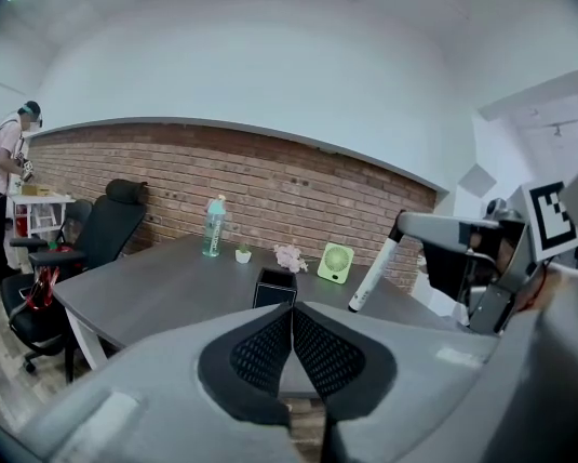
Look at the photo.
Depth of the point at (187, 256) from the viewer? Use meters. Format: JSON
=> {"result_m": 0.637}
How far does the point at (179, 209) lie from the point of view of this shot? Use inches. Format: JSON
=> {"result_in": 37.8}
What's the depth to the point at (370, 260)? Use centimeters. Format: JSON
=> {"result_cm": 107.9}
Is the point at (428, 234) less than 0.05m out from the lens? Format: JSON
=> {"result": false}
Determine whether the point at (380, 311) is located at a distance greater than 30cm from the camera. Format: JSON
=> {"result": true}
